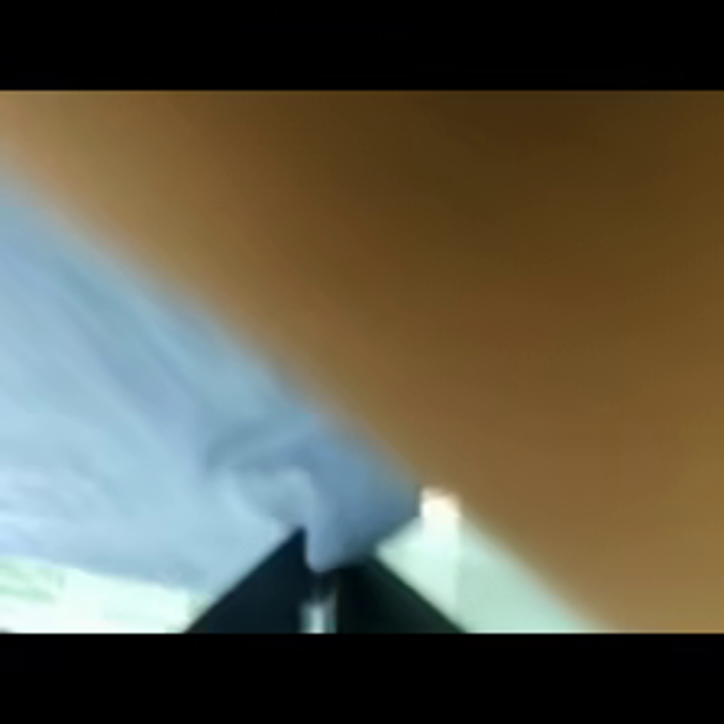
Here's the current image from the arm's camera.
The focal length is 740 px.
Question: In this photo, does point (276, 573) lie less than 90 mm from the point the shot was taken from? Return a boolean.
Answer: False

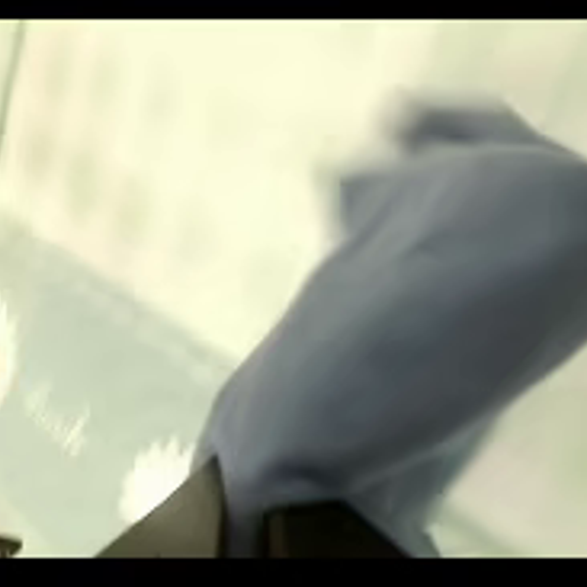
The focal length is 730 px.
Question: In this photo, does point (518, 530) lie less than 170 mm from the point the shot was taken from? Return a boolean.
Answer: False

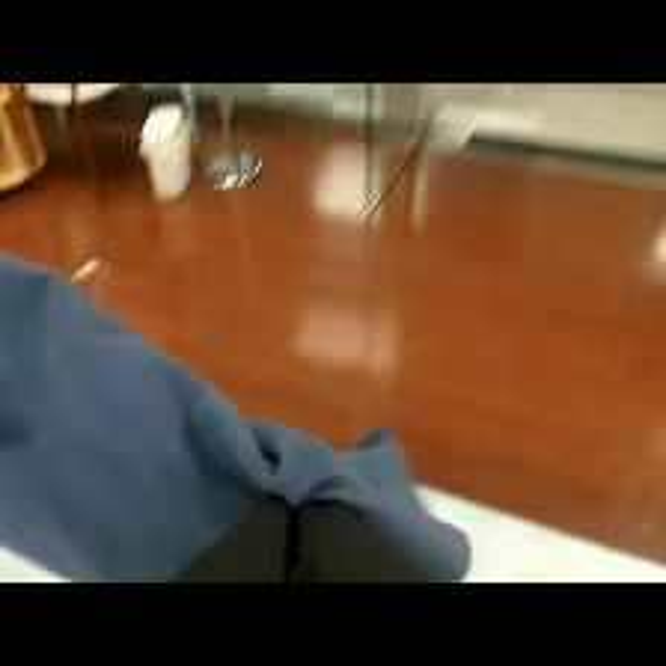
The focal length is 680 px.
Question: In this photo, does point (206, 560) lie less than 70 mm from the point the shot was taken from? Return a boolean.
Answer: False

